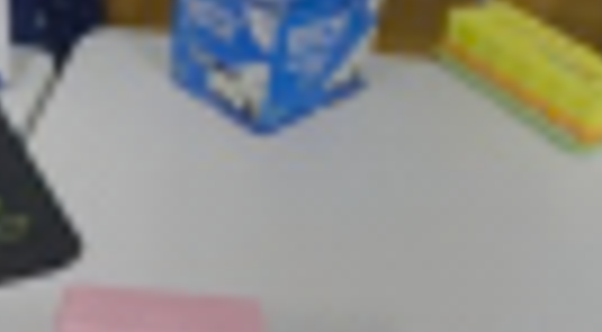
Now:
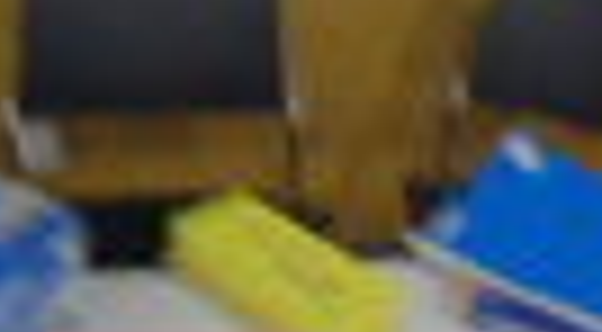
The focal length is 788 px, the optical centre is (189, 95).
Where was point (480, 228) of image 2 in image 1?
out of view
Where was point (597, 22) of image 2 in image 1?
out of view
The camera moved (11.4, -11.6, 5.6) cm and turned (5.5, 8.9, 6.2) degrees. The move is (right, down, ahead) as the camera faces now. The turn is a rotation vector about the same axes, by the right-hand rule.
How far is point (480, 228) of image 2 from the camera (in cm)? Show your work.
In image 1: out of view, so can't triangulate
Depth by eye ≈ 57.8 cm
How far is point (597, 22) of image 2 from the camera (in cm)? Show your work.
In image 1: out of view, so can't triangulate
Depth by eye ≈ 126.1 cm
